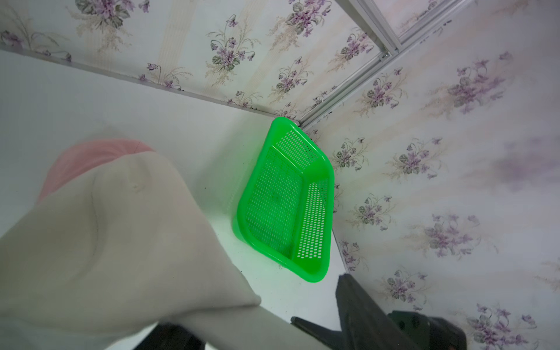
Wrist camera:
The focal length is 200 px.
| camera depth of the spot at <260, 85> (centimeters) | 61 |
| the spot at <442, 87> depth (centimeters) | 56 |
| the spot at <311, 192> camera distance (centimeters) | 65 |
| the spot at <388, 266>-the spot at <121, 64> closer to camera | spot at <121, 64> |
| the spot at <472, 166> distance to camera (centimeters) | 52 |
| distance camera to the spot at <114, 146> (centimeters) | 27 |
